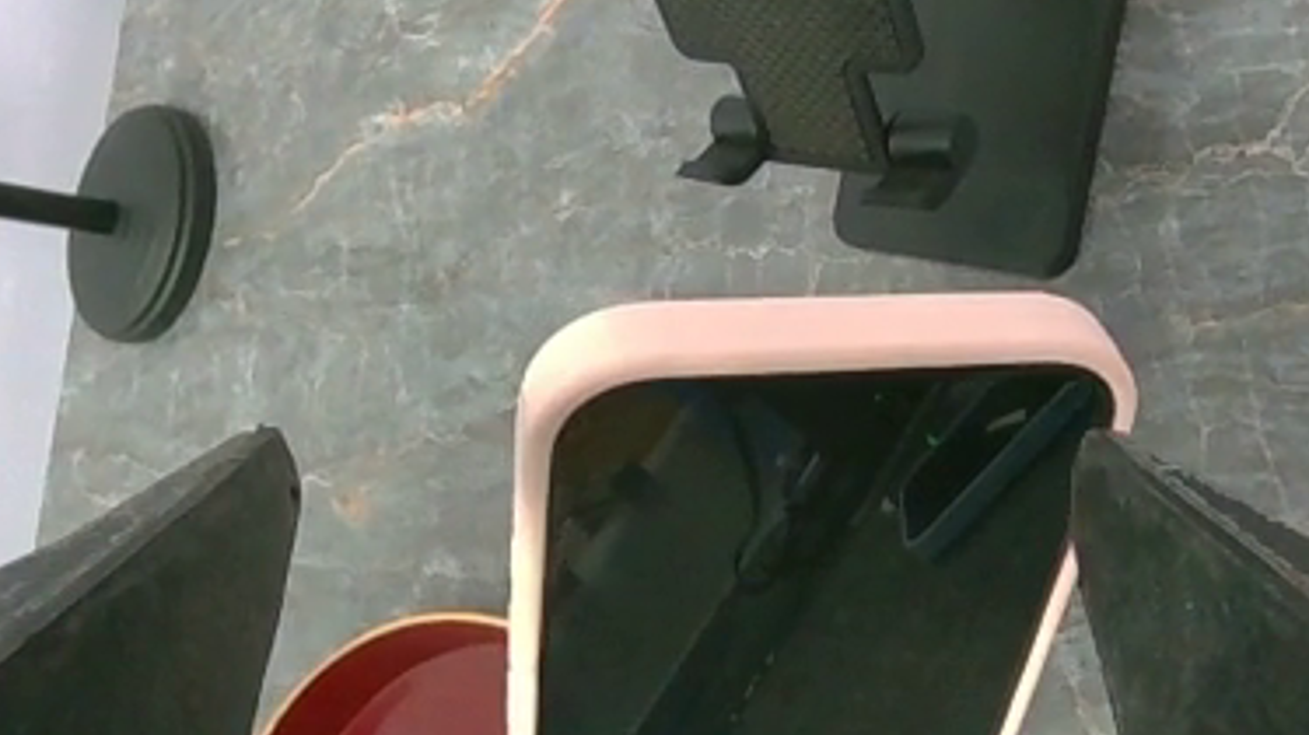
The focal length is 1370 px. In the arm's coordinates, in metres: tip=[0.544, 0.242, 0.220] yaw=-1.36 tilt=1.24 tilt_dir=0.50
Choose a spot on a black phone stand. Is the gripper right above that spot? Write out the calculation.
Black phone stand: pixel (848, 5)
Spot straight below the gripper: (781, 477)
Gap right in the image ≈ -0.042 m (as if seen from straight overhead; perspective puts the point's pixel right of the landing spot)
Gap up in the image ≈ 0.106 m
Image right, in the arm's axes = (cos(yaw), sin(yaw)) = (cos(-1.36), sin(-1.36)) = (0.209, -0.978)
Image up, in the arm's axes = (-sin(yaw), cos(yaw)) = (0.978, 0.209)
Move = gap right × image right + gap up × image up = -0.042 × (0.209, -0.978) + 0.106 × (0.978, 0.209) = (0.095, 0.063) m
New position = tip + move = (0.544, 0.242) + (0.095, 0.063) = (0.639, 0.305) m
Length of the move = √(0.095² + 0.063²) = 0.114 m
Lined up (within 0.02 m)? 0.114 ≥ 0.02, so no
